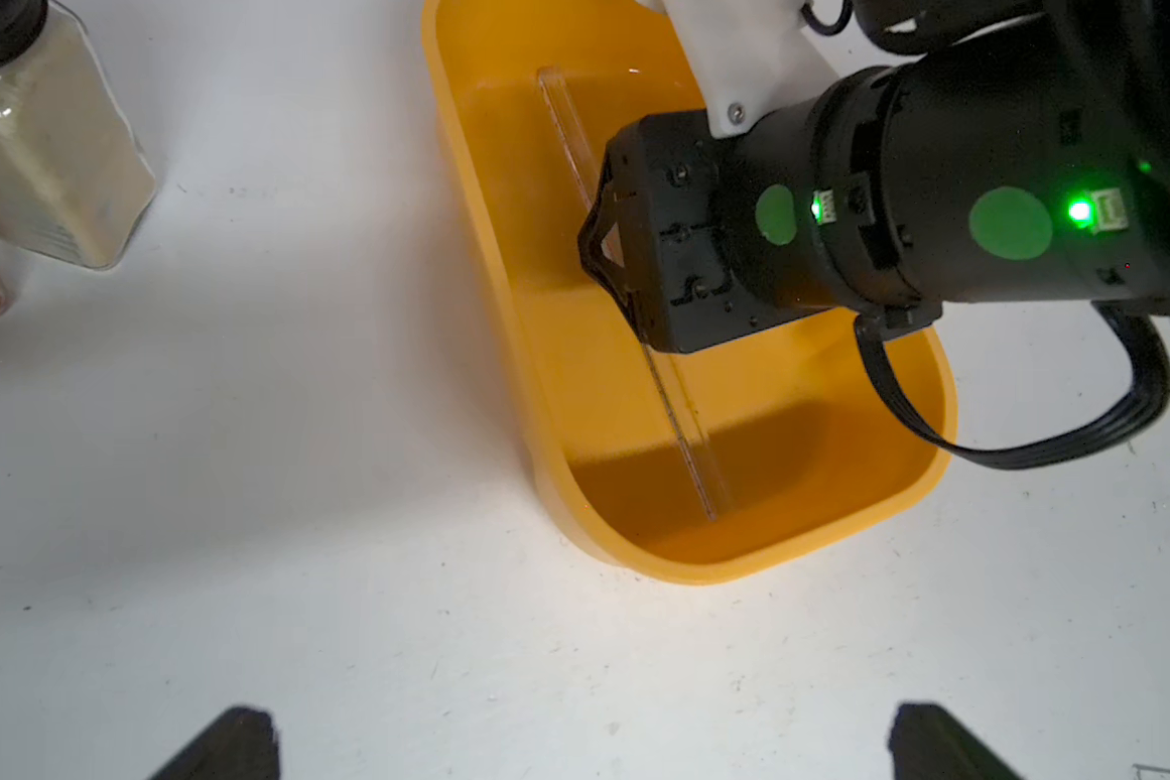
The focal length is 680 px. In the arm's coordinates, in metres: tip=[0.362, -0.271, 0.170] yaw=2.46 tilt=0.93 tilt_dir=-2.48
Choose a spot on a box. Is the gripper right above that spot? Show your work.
Box: at (488, 260)
Where the gripper would land: (457, 698)
Error right in the image ≈ -0.006 m, after correcting for the viewing angle (in raw pixels, the point is right of the landing spot)
Error up in the image ≈ 0.122 m
Image right, in the arm's axes = (cos(yaw), sin(yaw)) = (cos(2.46), sin(2.46)) = (-0.777, 0.630)
Image up, in the arm's axes = (-sin(yaw), cos(yaw)) = (-0.630, -0.777)
Move = error right × image right + error up × image up = -0.006 × (-0.777, 0.630) + 0.122 × (-0.630, -0.777) = (-0.072, -0.099) m
Target = tip + move = (0.362, -0.271) + (-0.072, -0.099) = (0.290, -0.370) m
Length of the move = √((-0.072)² + (-0.099)²) = 0.122 m
Lined up (within 0.02 m)? 0.122 ≥ 0.02, so no
